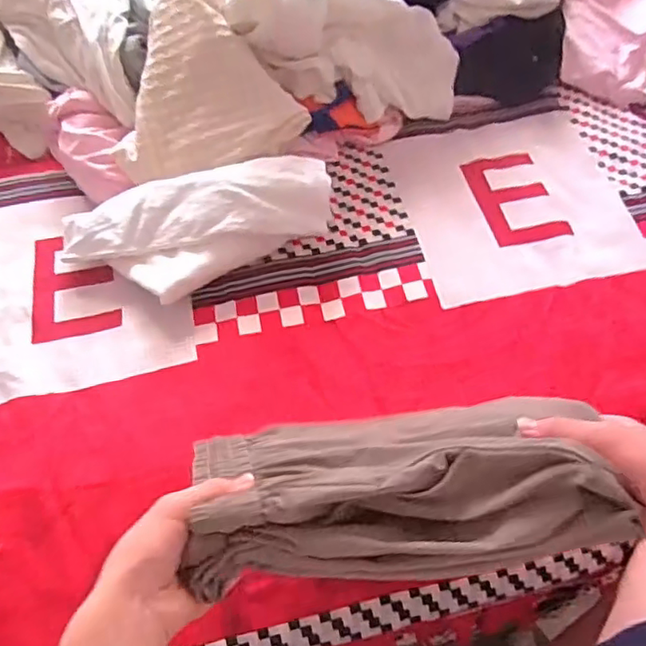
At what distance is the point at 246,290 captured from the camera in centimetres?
74.3

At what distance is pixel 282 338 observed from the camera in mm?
717

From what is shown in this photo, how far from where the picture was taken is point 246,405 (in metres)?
0.671

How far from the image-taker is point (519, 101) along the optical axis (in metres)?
0.981

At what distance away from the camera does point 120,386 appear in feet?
2.167

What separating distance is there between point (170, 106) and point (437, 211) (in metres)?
0.375

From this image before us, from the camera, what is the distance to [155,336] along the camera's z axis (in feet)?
2.306

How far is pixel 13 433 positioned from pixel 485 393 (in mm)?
515

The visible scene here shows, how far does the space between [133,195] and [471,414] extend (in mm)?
482

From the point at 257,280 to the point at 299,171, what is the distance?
0.472 ft

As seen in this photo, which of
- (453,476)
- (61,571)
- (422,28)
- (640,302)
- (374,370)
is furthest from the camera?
(422,28)

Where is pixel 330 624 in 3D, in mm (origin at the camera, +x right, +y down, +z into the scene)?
(7, 298, 588)

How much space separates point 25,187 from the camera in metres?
0.834

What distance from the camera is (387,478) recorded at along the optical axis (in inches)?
15.14

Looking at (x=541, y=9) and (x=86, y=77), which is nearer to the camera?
(x=86, y=77)

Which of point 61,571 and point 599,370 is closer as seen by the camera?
point 61,571

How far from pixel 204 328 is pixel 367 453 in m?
0.325

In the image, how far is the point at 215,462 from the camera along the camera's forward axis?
466 millimetres

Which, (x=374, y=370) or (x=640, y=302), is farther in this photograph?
(x=640, y=302)

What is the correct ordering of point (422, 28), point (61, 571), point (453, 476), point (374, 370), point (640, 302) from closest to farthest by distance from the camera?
point (453, 476), point (61, 571), point (374, 370), point (640, 302), point (422, 28)

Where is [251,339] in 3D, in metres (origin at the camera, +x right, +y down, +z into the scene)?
(-0.085, 0.020, 0.713)

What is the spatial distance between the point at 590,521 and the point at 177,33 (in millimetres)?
705

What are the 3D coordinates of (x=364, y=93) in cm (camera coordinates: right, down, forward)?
(5.6, -32.0, 86.6)
